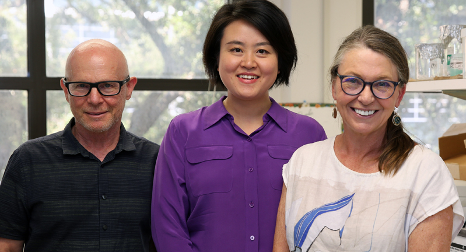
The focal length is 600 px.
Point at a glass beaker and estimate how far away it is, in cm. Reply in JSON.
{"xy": [428, 60], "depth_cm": 163.2}
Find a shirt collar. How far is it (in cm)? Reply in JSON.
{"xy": [222, 112], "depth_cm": 143.0}
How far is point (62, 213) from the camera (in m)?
1.403
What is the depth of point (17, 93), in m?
2.307
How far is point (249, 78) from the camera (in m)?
1.394
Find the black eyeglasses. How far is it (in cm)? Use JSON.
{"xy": [100, 86], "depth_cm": 143.9}
